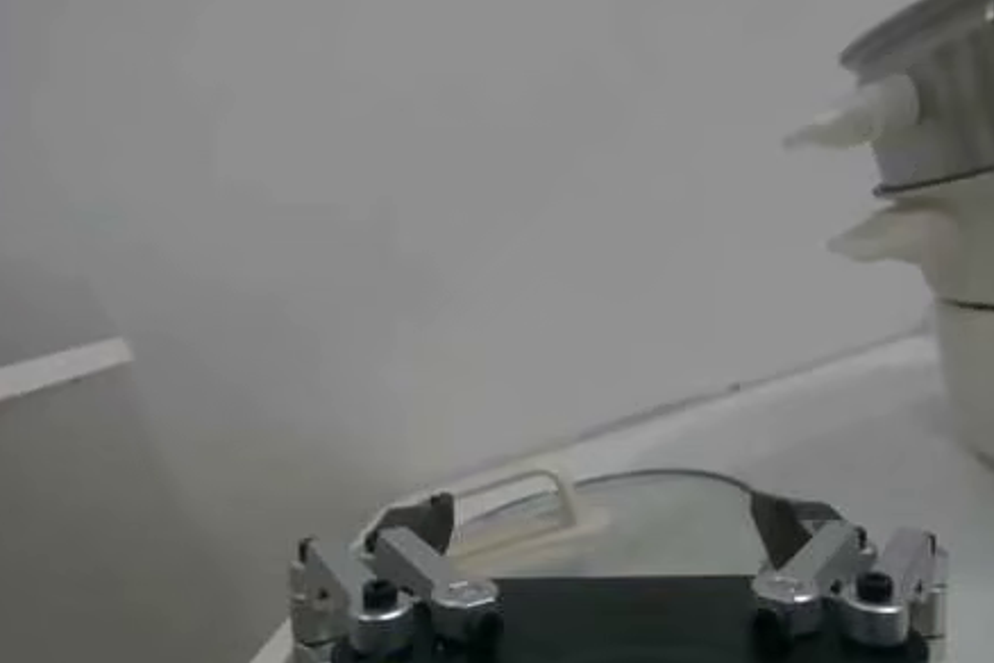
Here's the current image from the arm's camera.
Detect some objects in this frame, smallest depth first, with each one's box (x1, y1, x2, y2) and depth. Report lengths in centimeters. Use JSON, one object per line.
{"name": "white plastic handle", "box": [785, 75, 921, 150], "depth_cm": 32.3}
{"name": "white plastic handle", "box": [449, 465, 606, 568], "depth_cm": 43.4}

